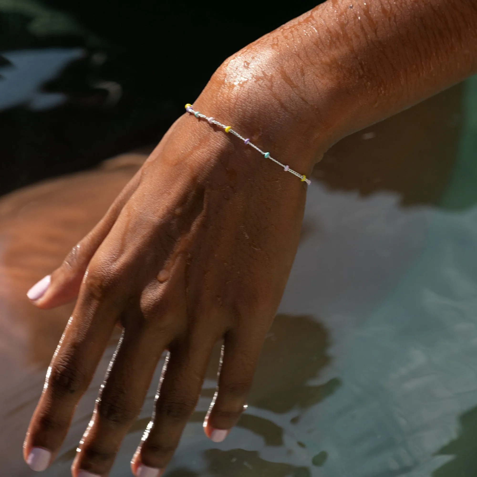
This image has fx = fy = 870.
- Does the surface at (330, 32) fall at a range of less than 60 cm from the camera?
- Yes
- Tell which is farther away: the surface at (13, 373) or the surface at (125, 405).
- The surface at (13, 373)
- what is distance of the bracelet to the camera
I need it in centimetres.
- Approximately 33.7 cm
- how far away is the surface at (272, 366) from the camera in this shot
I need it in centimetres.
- Approximately 42.9 cm
